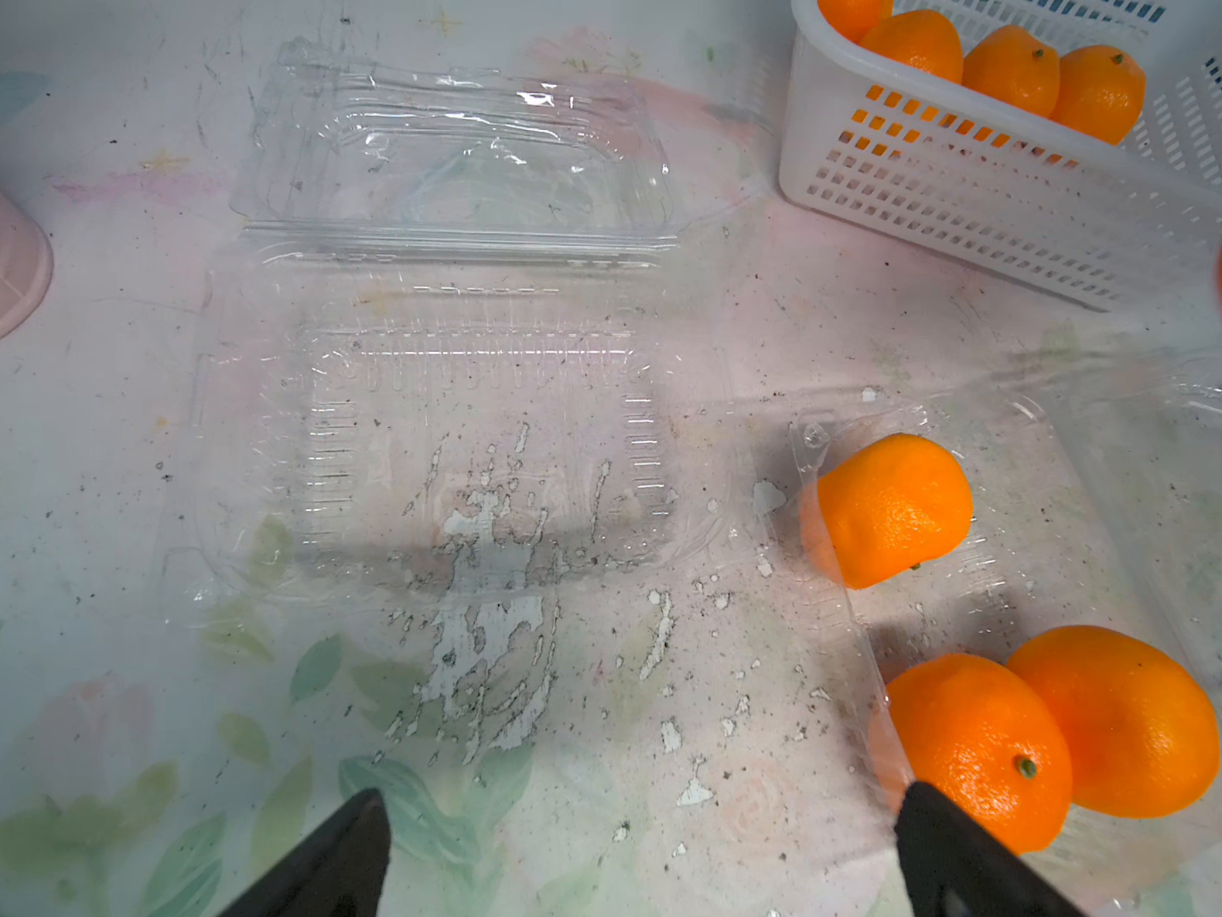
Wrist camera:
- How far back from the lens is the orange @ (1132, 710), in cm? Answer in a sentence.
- The distance from the camera to the orange @ (1132, 710) is 20.7 centimeters.
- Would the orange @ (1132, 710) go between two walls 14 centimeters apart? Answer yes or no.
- Yes.
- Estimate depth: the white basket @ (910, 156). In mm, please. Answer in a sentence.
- Along the camera's viewing axis, the white basket @ (910, 156) is 306 millimeters out.
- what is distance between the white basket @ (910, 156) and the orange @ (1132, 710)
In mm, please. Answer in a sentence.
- As the crow flies, the white basket @ (910, 156) to the orange @ (1132, 710) is 287 millimeters.
